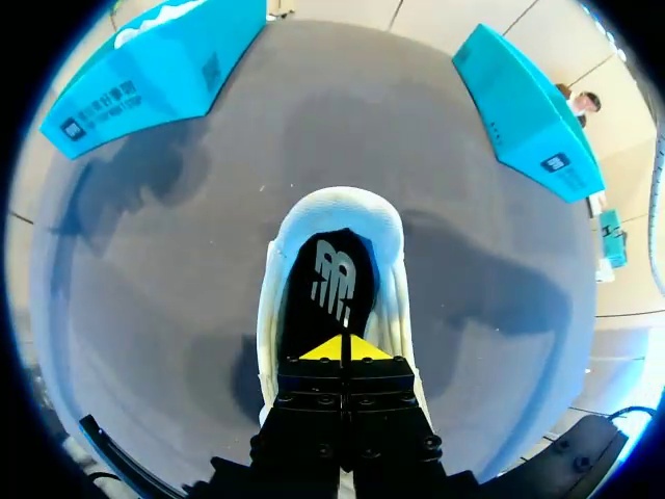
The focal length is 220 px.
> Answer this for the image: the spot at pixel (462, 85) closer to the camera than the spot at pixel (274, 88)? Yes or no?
no
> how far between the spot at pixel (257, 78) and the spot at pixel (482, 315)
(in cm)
I get 40.7 centimetres.
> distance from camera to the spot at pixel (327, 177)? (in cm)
Somewhere near 19.5 centimetres.
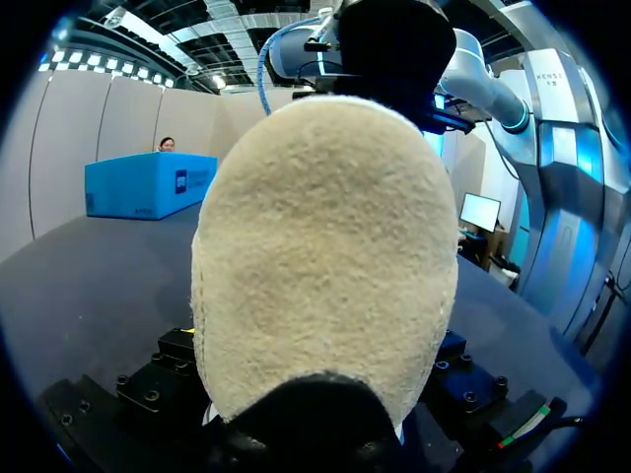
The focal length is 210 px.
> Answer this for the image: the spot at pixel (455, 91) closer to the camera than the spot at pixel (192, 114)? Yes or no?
yes
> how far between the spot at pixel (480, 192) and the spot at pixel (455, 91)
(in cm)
I get 277.7 centimetres.
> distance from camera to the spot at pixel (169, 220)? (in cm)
Somewhere near 34.9 centimetres.
